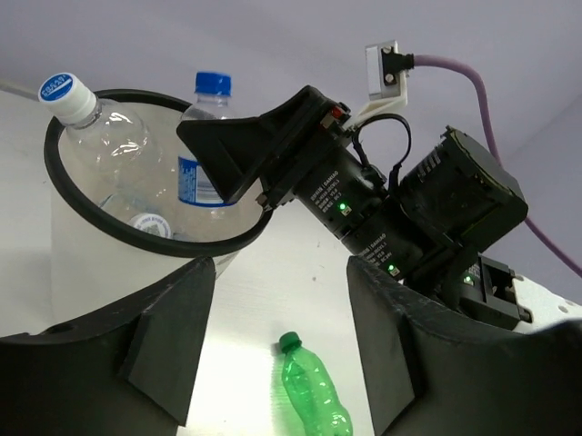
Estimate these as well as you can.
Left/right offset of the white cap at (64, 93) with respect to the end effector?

left: 0.16 meters

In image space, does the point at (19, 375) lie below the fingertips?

yep

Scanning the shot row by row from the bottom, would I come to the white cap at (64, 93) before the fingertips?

nope

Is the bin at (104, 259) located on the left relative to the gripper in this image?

yep

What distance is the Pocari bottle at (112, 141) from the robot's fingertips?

0.22 meters

